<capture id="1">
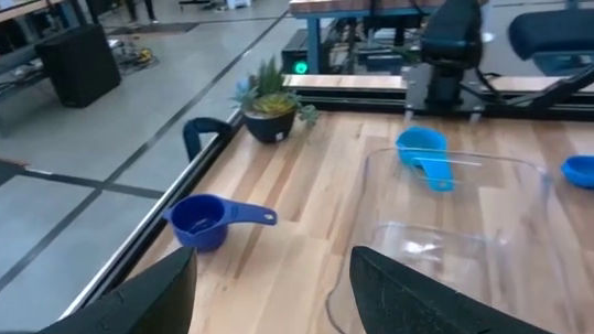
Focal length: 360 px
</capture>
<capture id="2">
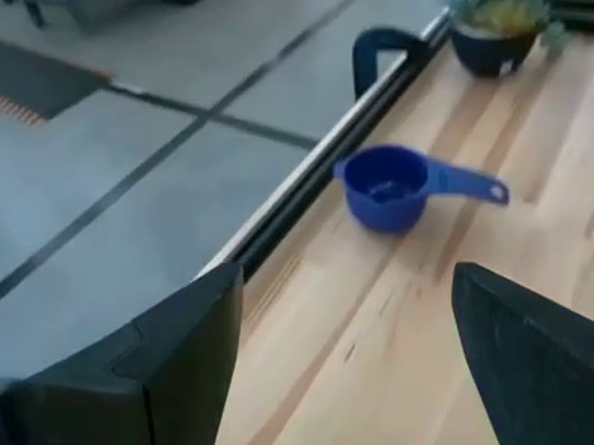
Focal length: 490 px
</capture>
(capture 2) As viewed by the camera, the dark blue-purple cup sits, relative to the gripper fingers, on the right.
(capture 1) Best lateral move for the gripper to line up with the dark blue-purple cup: left.
